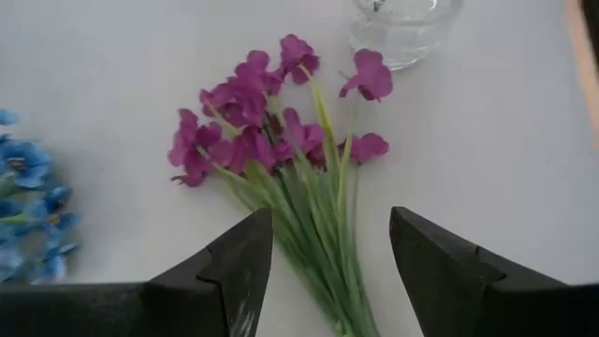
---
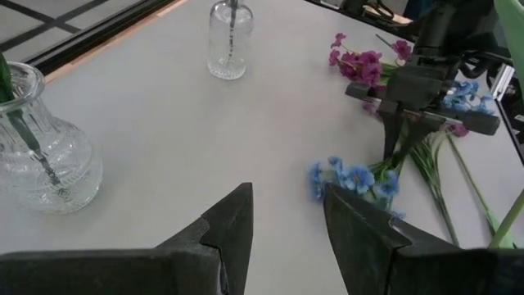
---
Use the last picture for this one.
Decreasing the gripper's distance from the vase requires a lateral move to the left.
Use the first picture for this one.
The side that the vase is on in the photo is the right.
